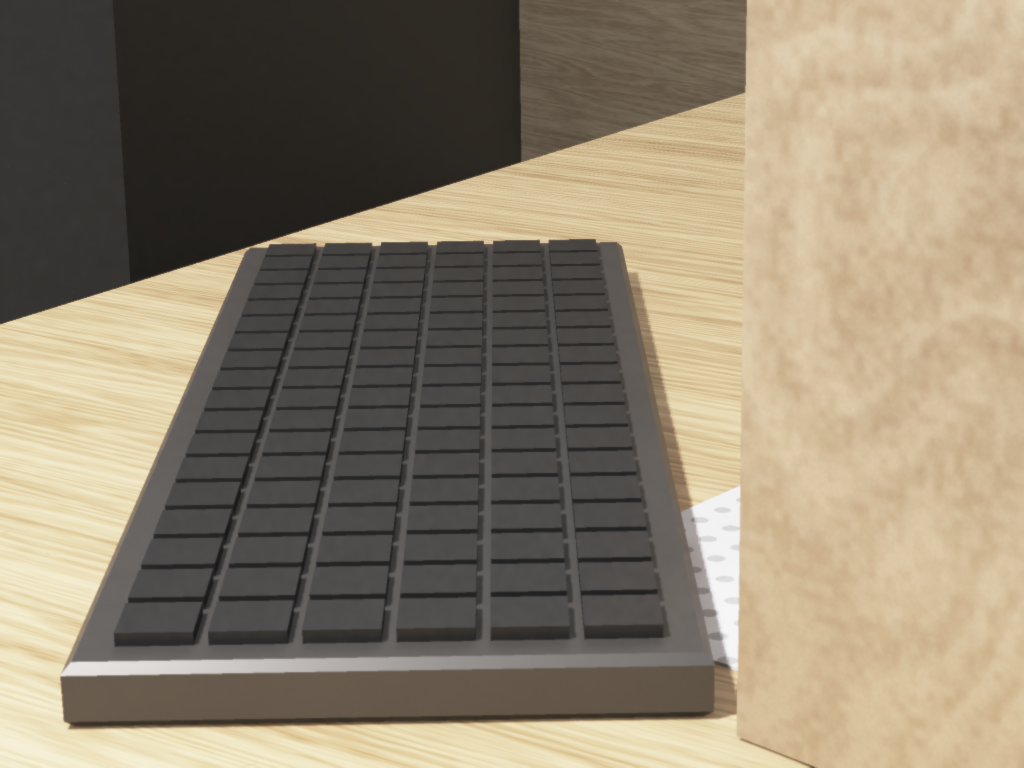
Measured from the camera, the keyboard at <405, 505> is 0.6 metres away.
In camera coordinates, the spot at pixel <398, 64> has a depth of 4.4 metres.
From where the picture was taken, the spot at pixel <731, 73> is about 4.2 metres away.
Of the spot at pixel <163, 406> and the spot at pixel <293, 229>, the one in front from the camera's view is the spot at pixel <163, 406>.
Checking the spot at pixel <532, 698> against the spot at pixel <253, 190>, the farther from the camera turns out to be the spot at pixel <253, 190>.
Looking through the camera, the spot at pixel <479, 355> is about 0.7 metres away.
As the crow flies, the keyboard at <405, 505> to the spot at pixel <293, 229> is 3.8 metres.
